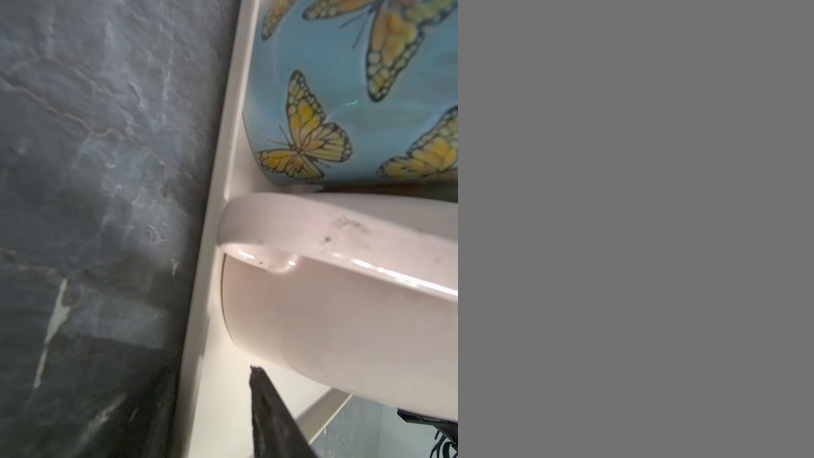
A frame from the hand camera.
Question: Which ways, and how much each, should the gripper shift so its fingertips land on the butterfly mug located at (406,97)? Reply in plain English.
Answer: To touch the butterfly mug located at (406,97), the robot must shift its gripper 5.6 centimetres right, 8.7 centimetres up and 1.9 centimetres forward.

